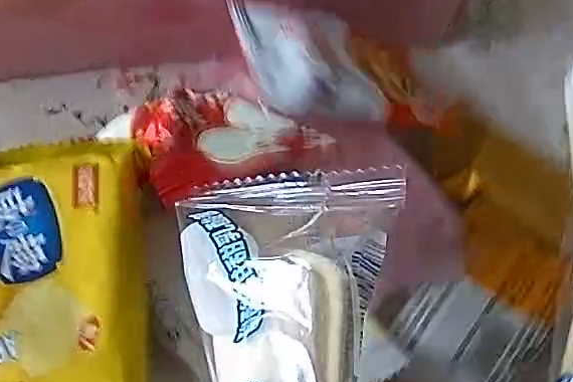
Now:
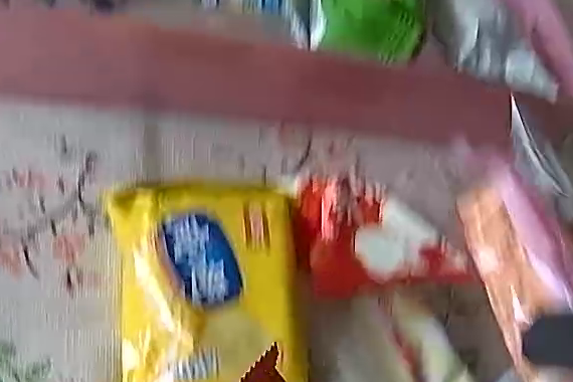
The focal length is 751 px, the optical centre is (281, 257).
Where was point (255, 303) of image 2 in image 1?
[76, 267]
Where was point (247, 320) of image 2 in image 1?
[62, 289]
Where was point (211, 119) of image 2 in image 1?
[42, 78]
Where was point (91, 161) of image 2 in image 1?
out of view
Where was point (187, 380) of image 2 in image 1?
out of view
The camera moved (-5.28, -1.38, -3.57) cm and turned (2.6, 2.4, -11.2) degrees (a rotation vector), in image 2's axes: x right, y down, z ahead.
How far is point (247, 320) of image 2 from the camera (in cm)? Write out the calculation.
In image 1: (62, 289)
Lens distortion: too large to triangulate
Estimated depth: about 21.0 cm
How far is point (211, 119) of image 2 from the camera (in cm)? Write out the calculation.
In image 1: (42, 78)
Lens distortion: too large to triangulate
Estimated depth: about 27.6 cm
